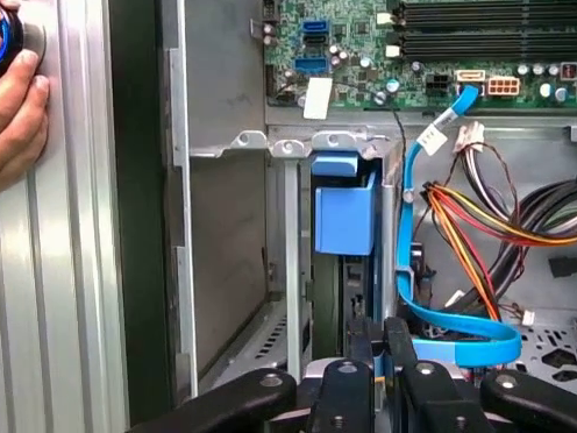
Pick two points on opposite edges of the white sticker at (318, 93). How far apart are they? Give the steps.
True size ≈ 2.4 cm
Edges: (314, 119), (321, 79)
Apparent size = sqrt((321 - 314)^2 + (119 - 79)^2) = 41 px
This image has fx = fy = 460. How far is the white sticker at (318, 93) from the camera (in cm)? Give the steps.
Distance = focal length * true size / apparent size = 460 * 2.4 / 41 = 26.9 cm
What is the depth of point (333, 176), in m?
0.180
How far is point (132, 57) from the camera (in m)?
0.169
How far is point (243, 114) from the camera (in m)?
0.295
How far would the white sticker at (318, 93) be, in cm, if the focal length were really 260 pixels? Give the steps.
Distance = focal length * true size / apparent size = 260 * 2.4 / 41 = 15.2 cm
